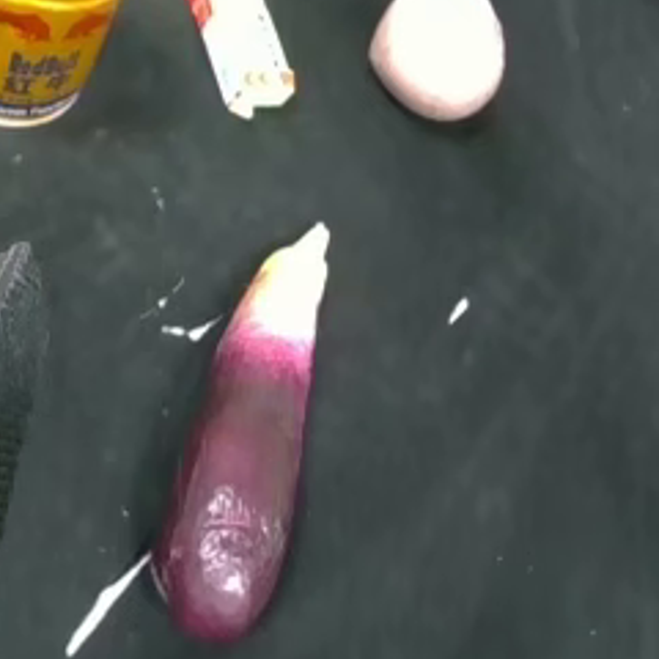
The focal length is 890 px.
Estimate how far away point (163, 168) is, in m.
0.357
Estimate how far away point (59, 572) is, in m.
0.278
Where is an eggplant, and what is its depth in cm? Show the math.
Position in the image: (226, 531)
Edge pixels: (197, 414), (300, 444)
Apparent size = sqrt((300 - 197)^2 + (444 - 414)^2) = 107 px
Physical size: about 3.6 cm
Distance = focal length * physical size / apparent size = 890 * 3.6 / 107 = 29.9 cm
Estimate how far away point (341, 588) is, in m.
0.320
